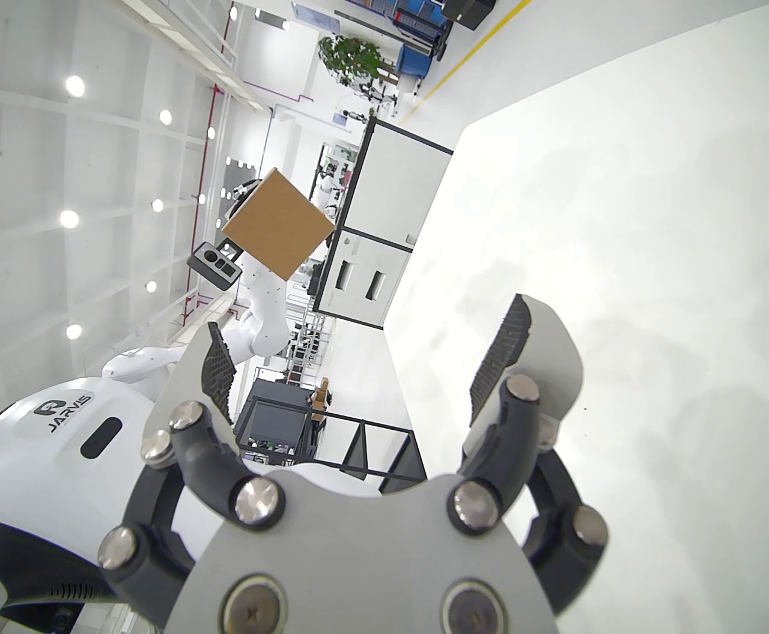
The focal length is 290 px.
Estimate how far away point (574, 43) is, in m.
1.31
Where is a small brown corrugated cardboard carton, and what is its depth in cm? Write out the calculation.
Pixel: (276, 225)
Endpoints: (252, 255), (304, 197)
Size in pixels = sqrt((304 - 252)**2 + (255 - 197)**2) = 78 px
Physical size ~ 8.0 cm
Depth = focal length * physical size / size in pixels = 290 * 8.0 / 78 = 29.7 cm
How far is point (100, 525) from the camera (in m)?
0.31
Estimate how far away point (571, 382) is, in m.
0.07
